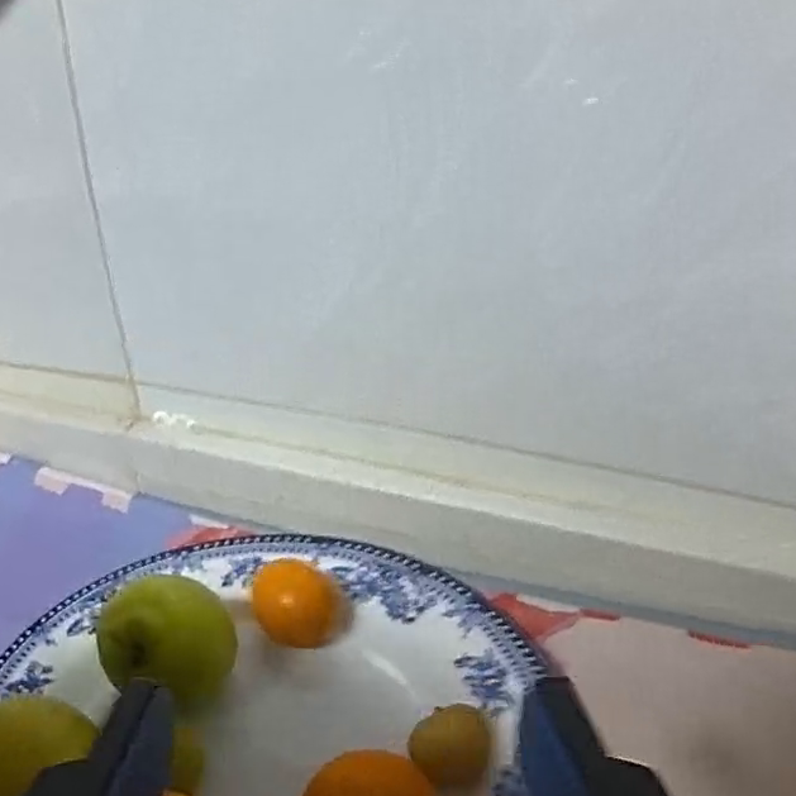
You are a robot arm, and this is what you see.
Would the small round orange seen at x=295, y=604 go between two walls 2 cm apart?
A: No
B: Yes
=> A
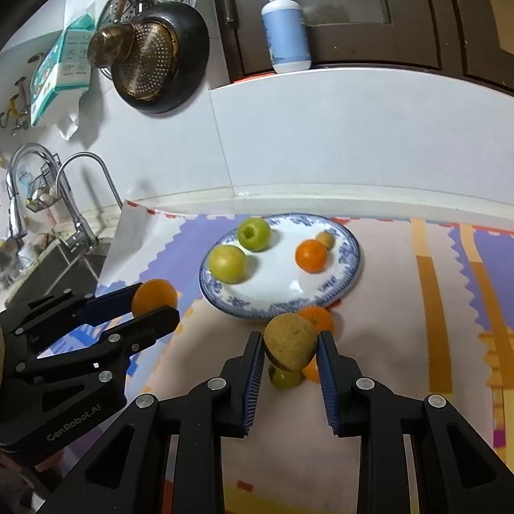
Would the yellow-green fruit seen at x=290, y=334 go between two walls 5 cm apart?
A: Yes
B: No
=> A
